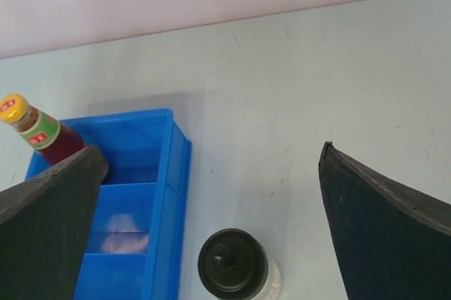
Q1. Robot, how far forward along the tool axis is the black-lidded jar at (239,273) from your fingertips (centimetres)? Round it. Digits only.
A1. 2

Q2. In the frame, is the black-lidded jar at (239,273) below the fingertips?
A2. yes

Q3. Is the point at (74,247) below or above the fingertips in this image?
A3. below

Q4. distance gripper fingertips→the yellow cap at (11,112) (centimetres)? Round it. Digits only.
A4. 33

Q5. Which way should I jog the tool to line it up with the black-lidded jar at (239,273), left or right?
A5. right

